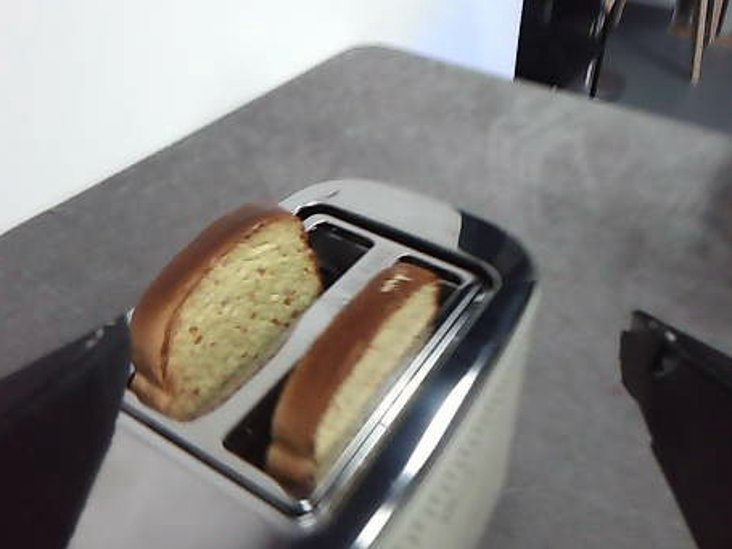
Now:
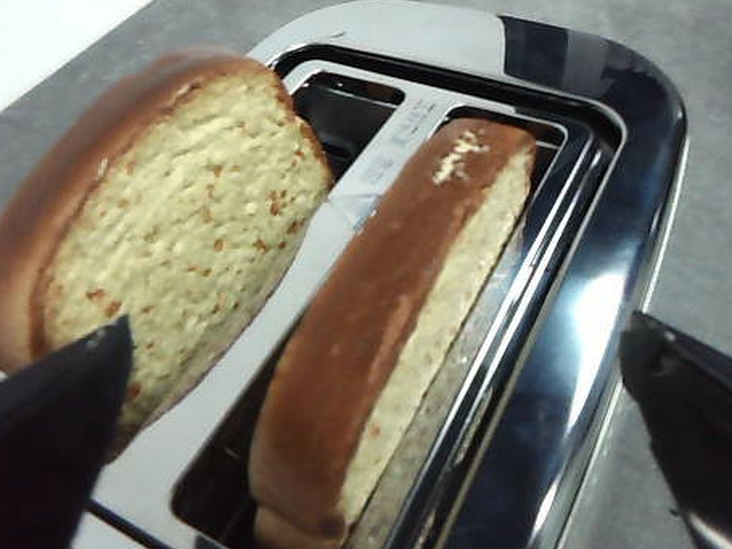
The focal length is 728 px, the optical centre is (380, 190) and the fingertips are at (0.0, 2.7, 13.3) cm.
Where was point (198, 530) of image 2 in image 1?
[237, 455]
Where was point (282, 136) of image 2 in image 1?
[299, 258]
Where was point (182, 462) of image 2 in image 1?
[227, 427]
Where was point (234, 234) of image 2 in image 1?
[262, 311]
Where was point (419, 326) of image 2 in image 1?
[364, 359]
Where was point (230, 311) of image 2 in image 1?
[252, 359]
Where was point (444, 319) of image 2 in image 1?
[378, 364]
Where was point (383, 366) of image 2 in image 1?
[346, 374]
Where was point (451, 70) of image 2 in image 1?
[404, 232]
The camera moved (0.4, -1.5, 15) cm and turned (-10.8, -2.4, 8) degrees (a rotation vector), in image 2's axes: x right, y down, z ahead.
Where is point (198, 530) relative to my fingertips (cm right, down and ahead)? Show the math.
Match in image 1: (237, 455)
Lens distortion: small
Corrected for the turn = (237, 455) rotated by (10.8, 2.4, -8) degrees = (302, 321)
Parallax in y = 321 - 530 = -209 px
Pixels from centre = 321 - 190 = 131 px
Depth = (focal length * move down - pixels from centre * move ahead) / parallax = (728 * (-1.5) - 131 * 15) / (-209) = (-1092 - 1965) / (-209) = -3057 / (-209) = 14.6 cm
Right of the camera = (x - centre x) * depth / focal length = (198 - 380) * 14.6 / 728 = -3.6 cm
Down from the camera = (y - centre y) * depth / focal length = (530 - 190) * 14.6 / 728 = 6.8 cm
Offset = (right, down, depth) - fingertips = (-3.6, 6.8, 14.6) - (0.0, 2.7, 13.3) = (-3.6, 4.1, 1.3) cm
If I closed now, would that point be between the fingertips? no
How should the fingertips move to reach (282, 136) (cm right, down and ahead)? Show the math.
Match in image 1: (299, 258)
Lens distortion: small
Corrected for the turn = (299, 258) rotated by (10.8, 2.4, -8) degrees = (330, 129)
Parallax in x = 330 - 282 = 48 px
Pixels from centre = 330 - 380 = -50 px
Depth = (focal length * move right - pixels from centre * move ahead) / parallax = (728 * 0.4 - (-50) * 15) / 48 = (291.2 - (-750)) / 48 = 1041.2 / 48 = 21.7 cm
Right of the camera = (x - centre x) * depth / focal length = (282 - 380) * 21.7 / 728 = -2.9 cm
Down from the camera = (y - centre y) * depth / focal length = (136 - 190) * 21.7 / 728 = -1.6 cm
Offset = (right, down, depth) - fingertips = (-2.9, -1.6, 21.7) - (0.0, 2.7, 13.3) = (-2.9, -4.3, 8.4) cm
If I closed now, would that point be between the fingertips? no
